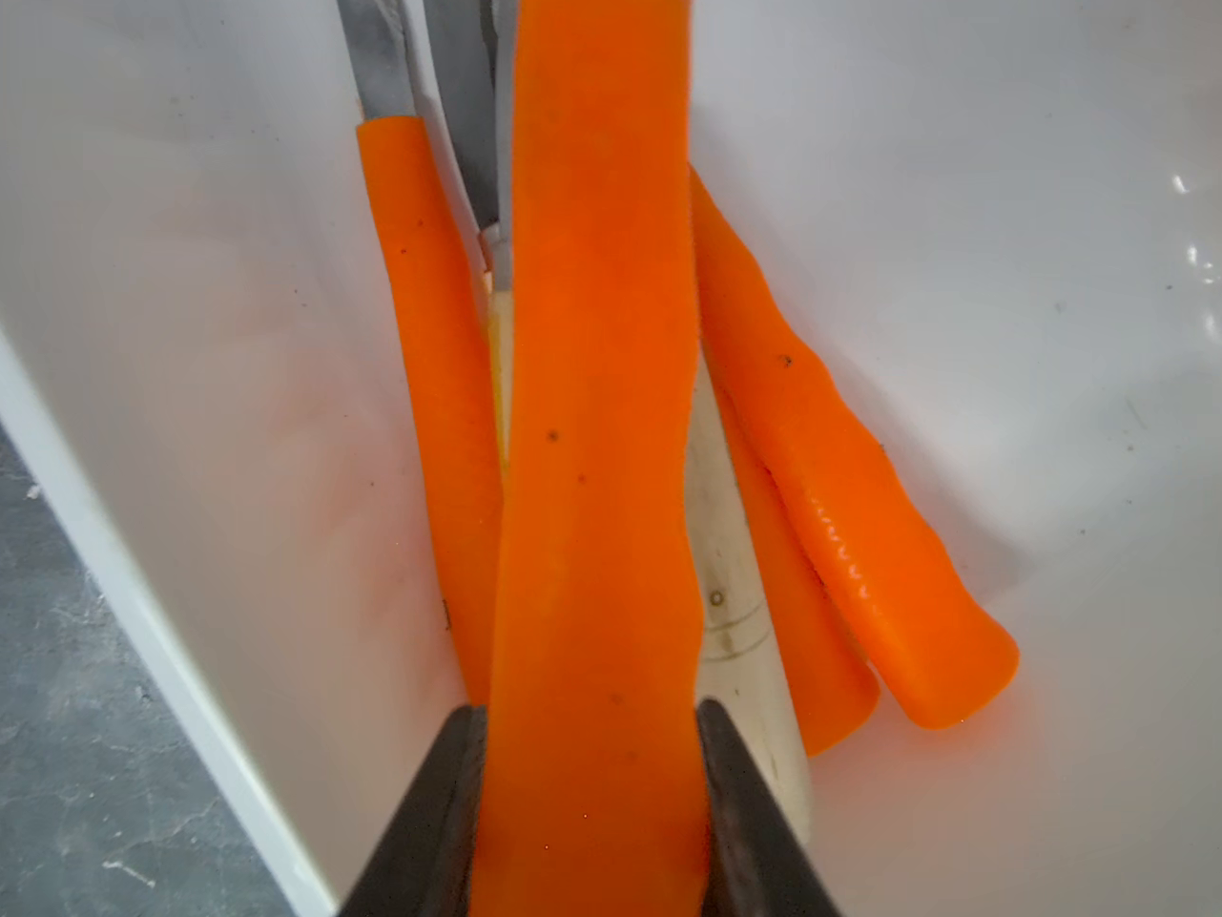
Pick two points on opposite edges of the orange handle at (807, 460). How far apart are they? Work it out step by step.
Real size ≈ 2.4 cm
Edge pixels: (775, 483), (861, 424)
Apparent size = √((861 - 775)² + (483 - 424)²) = 104 px
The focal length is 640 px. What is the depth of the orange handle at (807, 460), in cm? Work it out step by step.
Depth = focal length · real size / apparent size = 640 · 2.4 / 104 = 14.8 cm
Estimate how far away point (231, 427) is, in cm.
12.3
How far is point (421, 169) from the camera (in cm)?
14.7
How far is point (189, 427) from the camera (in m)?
0.114
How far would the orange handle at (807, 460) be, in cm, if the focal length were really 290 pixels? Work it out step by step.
Depth = focal length · real size / apparent size = 290 · 2.4 / 104 = 6.7 cm
